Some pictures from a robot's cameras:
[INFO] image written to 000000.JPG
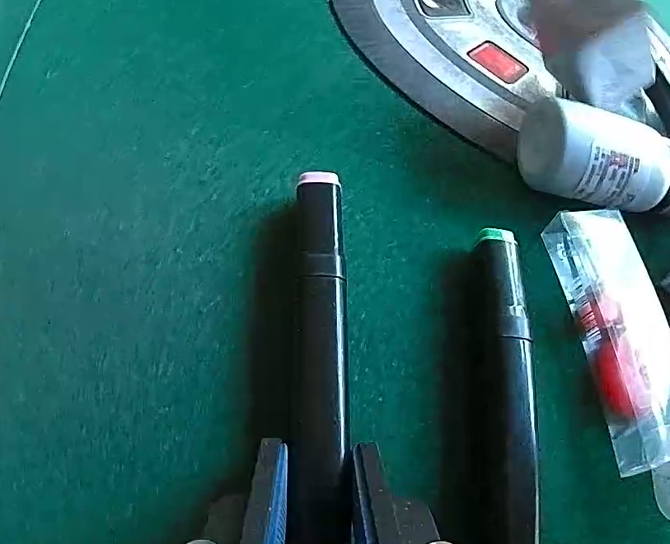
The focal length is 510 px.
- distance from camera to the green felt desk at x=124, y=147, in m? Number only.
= 0.164
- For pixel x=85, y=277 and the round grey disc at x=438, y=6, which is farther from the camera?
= round grey disc at x=438, y=6
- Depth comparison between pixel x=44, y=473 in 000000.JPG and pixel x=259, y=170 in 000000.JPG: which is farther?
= pixel x=259, y=170 in 000000.JPG
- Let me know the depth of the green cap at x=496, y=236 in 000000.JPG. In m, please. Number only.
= 0.149
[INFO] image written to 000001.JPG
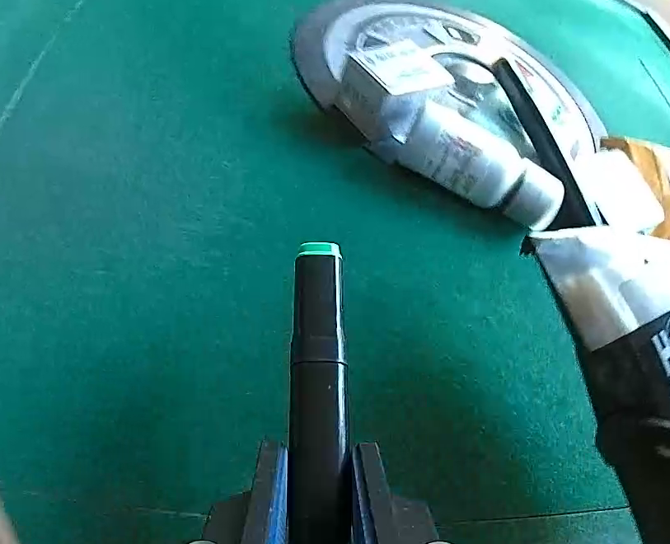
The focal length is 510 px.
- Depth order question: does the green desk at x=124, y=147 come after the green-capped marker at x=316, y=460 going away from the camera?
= Yep
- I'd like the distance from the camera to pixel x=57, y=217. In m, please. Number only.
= 0.188
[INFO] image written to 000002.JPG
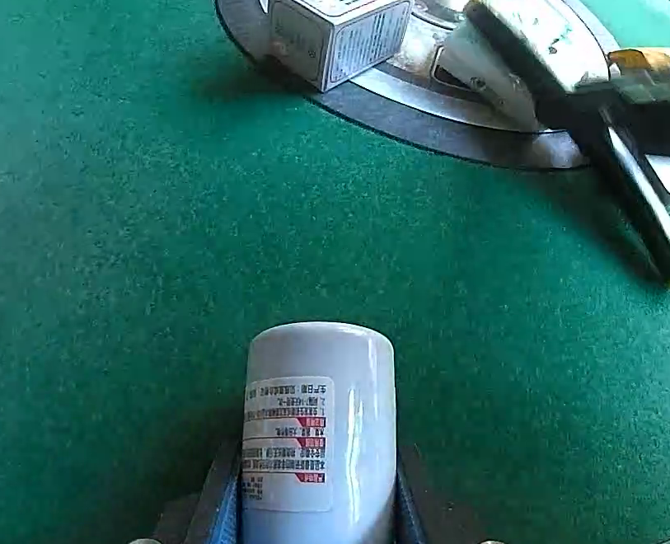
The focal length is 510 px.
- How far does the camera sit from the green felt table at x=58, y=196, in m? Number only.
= 0.151
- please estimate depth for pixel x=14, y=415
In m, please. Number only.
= 0.117
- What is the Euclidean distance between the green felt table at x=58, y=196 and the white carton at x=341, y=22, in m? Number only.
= 0.111
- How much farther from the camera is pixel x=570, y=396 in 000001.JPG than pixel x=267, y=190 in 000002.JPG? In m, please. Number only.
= 0.040
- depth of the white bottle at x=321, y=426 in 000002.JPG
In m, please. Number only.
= 0.092
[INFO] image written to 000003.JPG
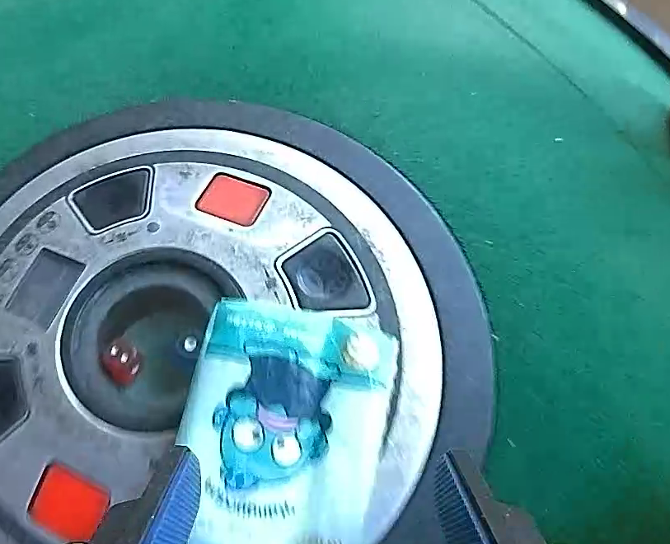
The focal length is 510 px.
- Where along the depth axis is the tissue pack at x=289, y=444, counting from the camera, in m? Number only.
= 0.128
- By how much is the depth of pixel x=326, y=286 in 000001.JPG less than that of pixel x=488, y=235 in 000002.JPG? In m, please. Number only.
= 0.033
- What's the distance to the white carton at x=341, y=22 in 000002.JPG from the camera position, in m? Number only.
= 0.159
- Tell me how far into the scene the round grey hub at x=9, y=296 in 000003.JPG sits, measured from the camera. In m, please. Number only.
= 0.156
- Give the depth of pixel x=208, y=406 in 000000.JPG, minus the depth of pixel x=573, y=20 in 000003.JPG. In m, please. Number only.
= -0.180
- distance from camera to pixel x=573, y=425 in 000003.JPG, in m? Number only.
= 0.157
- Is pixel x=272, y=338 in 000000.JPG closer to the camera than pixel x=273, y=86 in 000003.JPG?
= Yep
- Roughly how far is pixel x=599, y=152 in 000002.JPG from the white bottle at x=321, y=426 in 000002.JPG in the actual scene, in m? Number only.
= 0.150
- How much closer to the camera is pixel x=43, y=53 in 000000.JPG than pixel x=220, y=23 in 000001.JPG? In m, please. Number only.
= 0.102
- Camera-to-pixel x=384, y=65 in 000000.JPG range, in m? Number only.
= 0.195
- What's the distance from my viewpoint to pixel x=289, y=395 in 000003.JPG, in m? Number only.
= 0.135
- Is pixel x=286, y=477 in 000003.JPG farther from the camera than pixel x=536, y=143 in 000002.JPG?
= Nope
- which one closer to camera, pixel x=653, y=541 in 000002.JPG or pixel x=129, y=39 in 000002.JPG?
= pixel x=653, y=541 in 000002.JPG
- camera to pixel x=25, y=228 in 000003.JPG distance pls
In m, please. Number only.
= 0.171
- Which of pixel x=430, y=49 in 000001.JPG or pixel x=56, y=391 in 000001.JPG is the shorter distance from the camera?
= pixel x=56, y=391 in 000001.JPG
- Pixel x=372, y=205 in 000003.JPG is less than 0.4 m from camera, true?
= Yep
